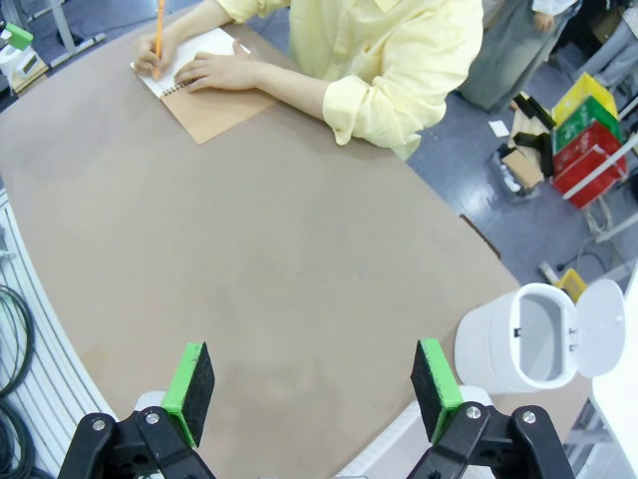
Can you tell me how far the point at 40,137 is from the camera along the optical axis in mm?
510

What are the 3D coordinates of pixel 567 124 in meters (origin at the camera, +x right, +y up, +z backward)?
(1.675, 0.841, -1.951)

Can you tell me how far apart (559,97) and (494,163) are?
1.384 meters

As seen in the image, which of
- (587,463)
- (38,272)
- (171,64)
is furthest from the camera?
(587,463)

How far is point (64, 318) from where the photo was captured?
414mm

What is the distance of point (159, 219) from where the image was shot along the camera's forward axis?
1.621 ft

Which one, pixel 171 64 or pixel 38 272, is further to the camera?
pixel 171 64

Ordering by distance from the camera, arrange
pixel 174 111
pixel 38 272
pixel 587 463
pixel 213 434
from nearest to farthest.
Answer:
pixel 213 434
pixel 38 272
pixel 174 111
pixel 587 463

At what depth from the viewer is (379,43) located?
0.573 m

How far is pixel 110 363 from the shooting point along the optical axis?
407 millimetres

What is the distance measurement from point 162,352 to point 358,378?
0.259 meters

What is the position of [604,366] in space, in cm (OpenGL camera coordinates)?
(32.7, -13.6, -30.9)

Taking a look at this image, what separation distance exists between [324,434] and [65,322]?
0.386 m

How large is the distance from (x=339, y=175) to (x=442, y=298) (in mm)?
251

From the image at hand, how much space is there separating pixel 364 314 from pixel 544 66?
3.352m

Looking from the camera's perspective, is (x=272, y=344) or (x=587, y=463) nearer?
(x=272, y=344)

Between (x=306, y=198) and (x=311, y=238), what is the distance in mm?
66

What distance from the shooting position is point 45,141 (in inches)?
20.03

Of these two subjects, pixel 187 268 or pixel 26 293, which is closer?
pixel 187 268

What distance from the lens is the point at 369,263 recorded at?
524mm

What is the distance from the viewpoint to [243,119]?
0.584 meters

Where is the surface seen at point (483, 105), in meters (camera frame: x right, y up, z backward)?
(1.039, 0.909, -2.021)

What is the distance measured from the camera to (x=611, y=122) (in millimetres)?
1703
